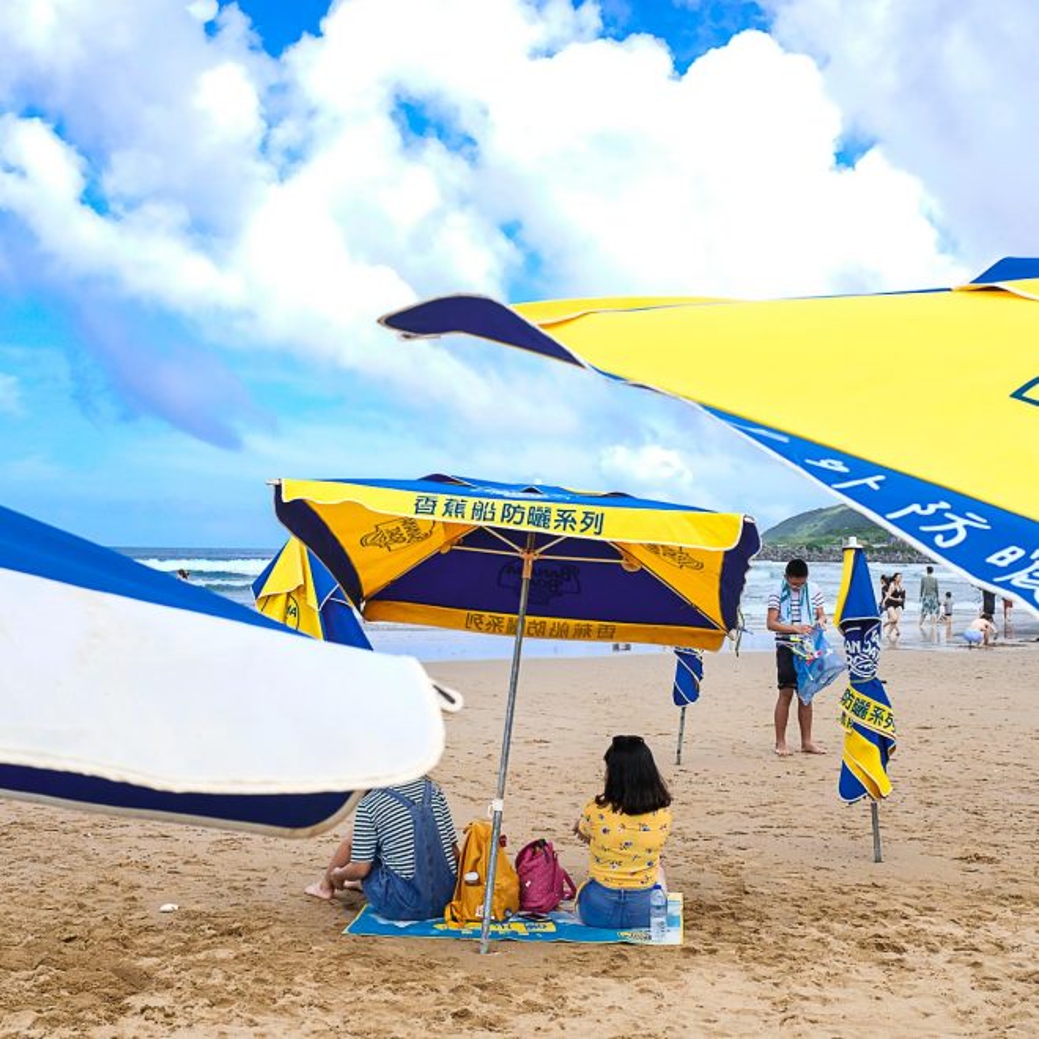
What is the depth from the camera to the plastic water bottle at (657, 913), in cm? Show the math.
Edge pixels: (659, 883), (659, 943)
Real size across the view ~ 27.9 cm
Size in pixels = 943 - 883 = 60 px
Focal length ~ 1220 px
Depth = focal length * real size / size in pixels = 1220 * 27.9 / 60 = 567.3 cm
